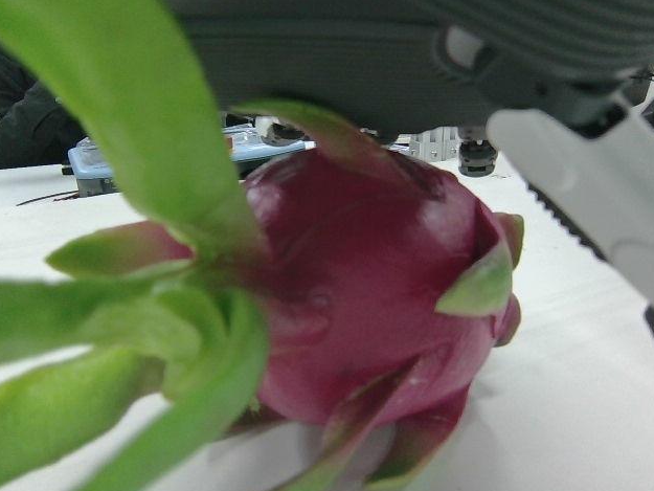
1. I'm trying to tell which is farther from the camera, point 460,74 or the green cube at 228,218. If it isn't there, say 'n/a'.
n/a
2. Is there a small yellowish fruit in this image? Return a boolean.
False
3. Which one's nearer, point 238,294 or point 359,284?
Point 238,294.
